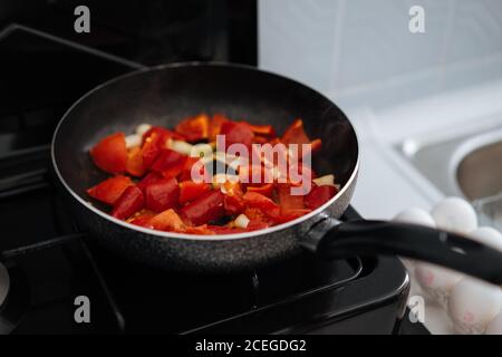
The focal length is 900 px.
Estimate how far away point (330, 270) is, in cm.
73.1
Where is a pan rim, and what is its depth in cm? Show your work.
Pixel: (195, 235)
Edges: (50, 144), (354, 177)
Apparent span = sqrt((354 - 50)^2 + (177 - 144)^2) = 306 px
True span ≈ 23.1 cm
Depth = focal length * true span / apparent span = 900 * 23.1 / 306 = 67.9 cm
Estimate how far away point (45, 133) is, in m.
0.860
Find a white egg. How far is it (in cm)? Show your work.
Pixel: (455, 215)
Edges: (433, 209), (476, 221)
Apparent span = sqrt((476 - 433)^2 + (221 - 209)^2) = 45 px
True span ≈ 4.3 cm
Depth = focal length * true span / apparent span = 900 * 4.3 / 45 = 86.0 cm
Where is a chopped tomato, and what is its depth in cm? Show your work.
Pixel: (109, 189)
Edges: (92, 196), (132, 181)
Apparent span = sqrt((132 - 92)^2 + (196 - 181)^2) = 43 px
True span ≈ 3.7 cm
Depth = focal length * true span / apparent span = 900 * 3.7 / 43 = 77.4 cm
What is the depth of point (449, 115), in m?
1.096
